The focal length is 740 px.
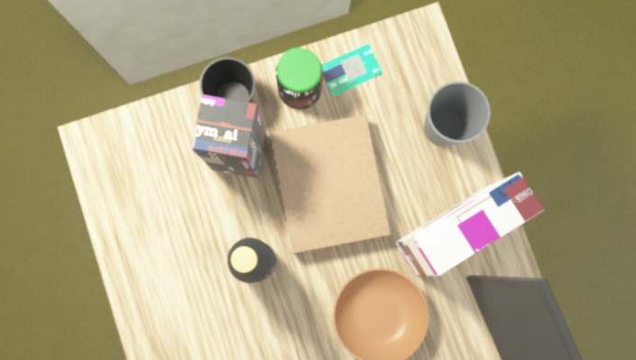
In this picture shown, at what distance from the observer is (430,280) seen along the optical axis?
110.9 centimetres

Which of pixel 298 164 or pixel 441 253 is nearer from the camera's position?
pixel 441 253

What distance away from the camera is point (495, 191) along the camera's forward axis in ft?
3.020

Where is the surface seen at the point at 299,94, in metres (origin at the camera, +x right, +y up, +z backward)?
(-0.026, 0.120, -1.038)

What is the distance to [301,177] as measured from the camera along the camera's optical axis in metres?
1.084

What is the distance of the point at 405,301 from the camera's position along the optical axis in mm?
1096

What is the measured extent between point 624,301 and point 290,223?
1.282 m

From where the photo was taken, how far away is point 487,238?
913 millimetres

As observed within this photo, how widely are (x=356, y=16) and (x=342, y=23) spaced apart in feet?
0.148

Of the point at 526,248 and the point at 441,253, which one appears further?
the point at 526,248

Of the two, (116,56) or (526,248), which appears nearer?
(526,248)

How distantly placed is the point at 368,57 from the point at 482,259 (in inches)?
13.87

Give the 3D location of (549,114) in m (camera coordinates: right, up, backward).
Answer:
(0.637, 0.180, -2.051)

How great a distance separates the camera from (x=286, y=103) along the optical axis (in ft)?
3.669

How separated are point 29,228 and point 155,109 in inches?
40.98

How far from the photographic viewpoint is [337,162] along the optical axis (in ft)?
3.567

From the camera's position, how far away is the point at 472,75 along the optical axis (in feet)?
6.763
